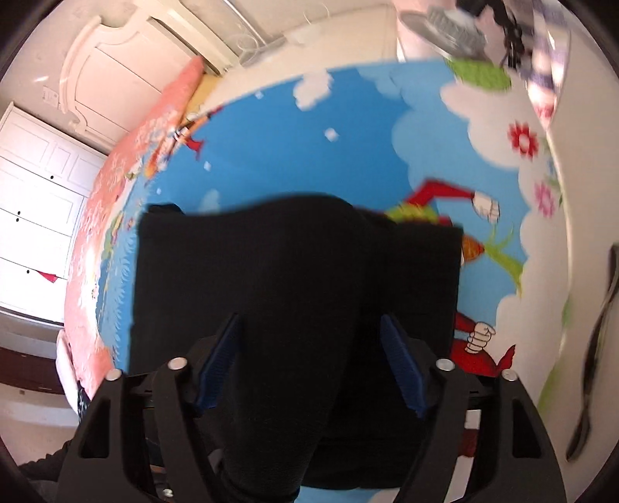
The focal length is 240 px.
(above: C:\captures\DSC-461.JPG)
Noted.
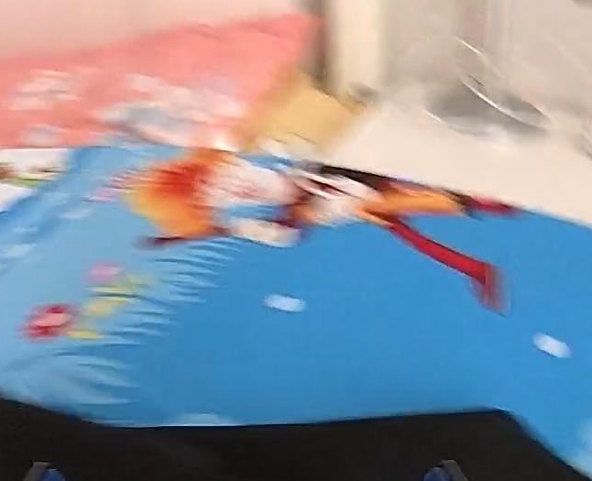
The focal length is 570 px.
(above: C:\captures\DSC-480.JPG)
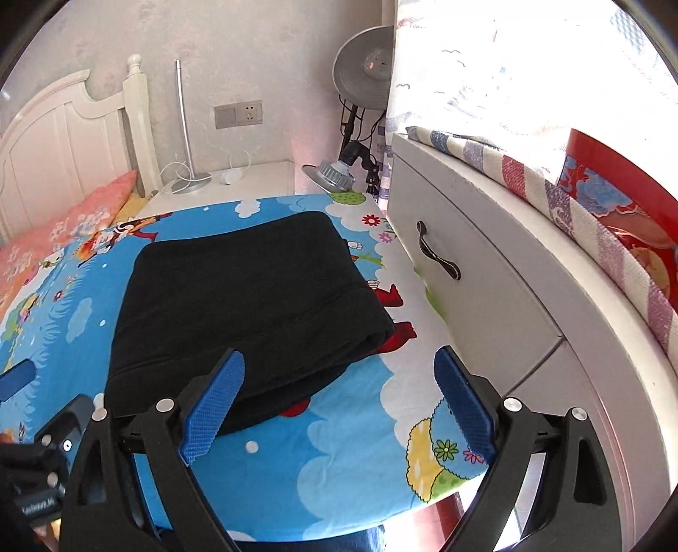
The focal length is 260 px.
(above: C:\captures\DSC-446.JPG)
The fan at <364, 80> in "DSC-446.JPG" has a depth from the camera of 54.7cm.
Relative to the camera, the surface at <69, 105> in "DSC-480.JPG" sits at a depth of 67.9cm.
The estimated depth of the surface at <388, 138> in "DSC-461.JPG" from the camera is 19.6cm.
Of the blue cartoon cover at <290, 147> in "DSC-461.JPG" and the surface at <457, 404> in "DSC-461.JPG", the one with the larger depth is the blue cartoon cover at <290, 147> in "DSC-461.JPG".
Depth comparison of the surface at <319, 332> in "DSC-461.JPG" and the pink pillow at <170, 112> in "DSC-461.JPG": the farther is the pink pillow at <170, 112> in "DSC-461.JPG".
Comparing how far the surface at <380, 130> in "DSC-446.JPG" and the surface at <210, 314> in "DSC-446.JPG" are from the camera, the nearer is the surface at <210, 314> in "DSC-446.JPG".
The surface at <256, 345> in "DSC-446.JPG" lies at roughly 20.4cm from the camera.
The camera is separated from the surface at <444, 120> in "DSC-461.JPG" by 17.3cm.
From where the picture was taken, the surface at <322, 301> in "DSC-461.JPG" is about 11.7cm away.
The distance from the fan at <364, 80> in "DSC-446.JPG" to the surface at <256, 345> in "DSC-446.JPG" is 69.9cm.
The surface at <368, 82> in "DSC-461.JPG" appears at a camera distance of 22.3cm.
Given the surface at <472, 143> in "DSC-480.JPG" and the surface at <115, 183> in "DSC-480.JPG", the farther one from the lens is the surface at <472, 143> in "DSC-480.JPG".
